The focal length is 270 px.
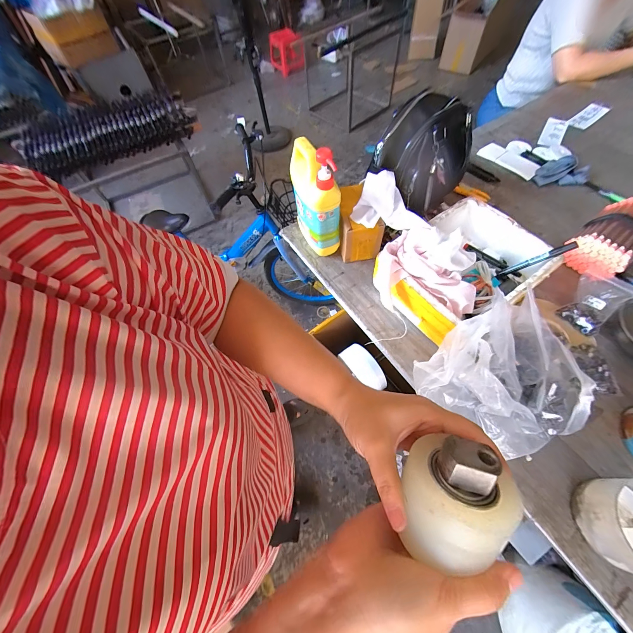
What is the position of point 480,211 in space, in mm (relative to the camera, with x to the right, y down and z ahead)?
(364, -233, 603)

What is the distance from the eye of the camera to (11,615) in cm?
11.7

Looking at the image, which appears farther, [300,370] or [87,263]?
[300,370]

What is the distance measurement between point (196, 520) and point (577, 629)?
1024mm

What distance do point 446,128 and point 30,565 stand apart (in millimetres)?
734

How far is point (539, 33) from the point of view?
1.083m

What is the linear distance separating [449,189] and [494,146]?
376 millimetres

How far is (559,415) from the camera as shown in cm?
43.1

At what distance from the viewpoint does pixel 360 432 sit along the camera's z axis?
220mm

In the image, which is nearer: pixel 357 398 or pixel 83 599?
pixel 83 599

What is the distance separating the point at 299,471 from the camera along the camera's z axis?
115.2 centimetres

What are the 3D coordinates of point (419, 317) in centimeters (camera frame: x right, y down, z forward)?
(20.3, 0.2, 53.8)

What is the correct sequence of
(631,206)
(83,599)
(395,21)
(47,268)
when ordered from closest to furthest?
(83,599), (47,268), (631,206), (395,21)

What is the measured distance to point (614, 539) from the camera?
35.4cm

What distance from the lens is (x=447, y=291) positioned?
50.0 centimetres

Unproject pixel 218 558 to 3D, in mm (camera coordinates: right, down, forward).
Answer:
(-64, 159, 178)

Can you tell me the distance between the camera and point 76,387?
0.152 metres

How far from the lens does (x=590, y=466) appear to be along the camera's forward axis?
0.434 metres

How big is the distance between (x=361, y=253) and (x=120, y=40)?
2590mm

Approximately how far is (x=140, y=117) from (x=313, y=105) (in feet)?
4.623

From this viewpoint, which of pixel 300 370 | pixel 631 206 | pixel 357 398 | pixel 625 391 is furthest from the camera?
pixel 631 206

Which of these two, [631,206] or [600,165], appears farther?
[600,165]

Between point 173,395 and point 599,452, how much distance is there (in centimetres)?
65.0
